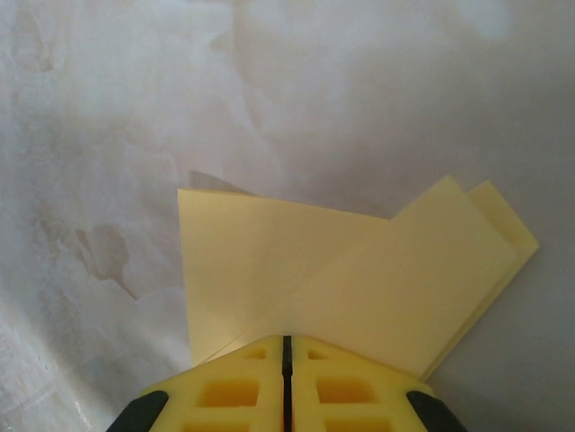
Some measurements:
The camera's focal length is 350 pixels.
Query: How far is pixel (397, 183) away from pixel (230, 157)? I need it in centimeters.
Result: Around 4.4 centimeters
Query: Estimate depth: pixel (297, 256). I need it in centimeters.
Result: Around 8.5 centimeters
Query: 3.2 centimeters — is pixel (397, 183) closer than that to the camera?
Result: No
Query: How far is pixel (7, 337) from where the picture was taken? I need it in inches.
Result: Around 9.9 inches
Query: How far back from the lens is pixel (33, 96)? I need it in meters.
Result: Around 0.150 meters
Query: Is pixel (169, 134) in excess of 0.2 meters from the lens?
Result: No
